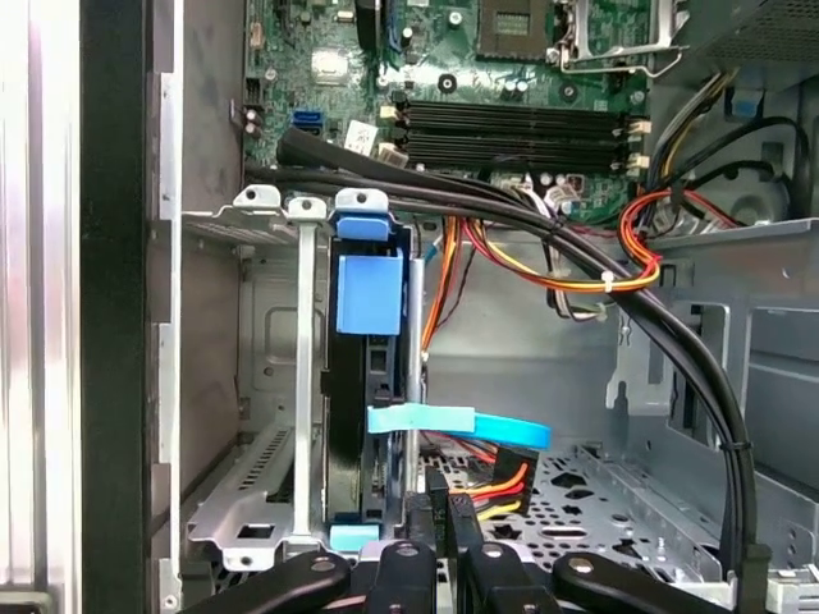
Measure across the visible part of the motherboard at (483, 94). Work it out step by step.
True size ≈ 23.0 cm
Edge pixels: (246, 53), (625, 120)
Apparent size = sqrt((625 - 246)^2 + (120 - 53)^2) = 385 px
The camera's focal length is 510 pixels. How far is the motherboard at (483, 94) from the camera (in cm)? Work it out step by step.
Distance = focal length * true size / apparent size = 510 * 23.0 / 385 = 30.5 cm
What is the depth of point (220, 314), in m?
0.280
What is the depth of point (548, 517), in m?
0.243
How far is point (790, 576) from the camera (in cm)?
17.7
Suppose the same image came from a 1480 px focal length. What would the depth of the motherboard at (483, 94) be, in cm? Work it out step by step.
Distance = focal length * true size / apparent size = 1480 * 23.0 / 385 = 88.4 cm
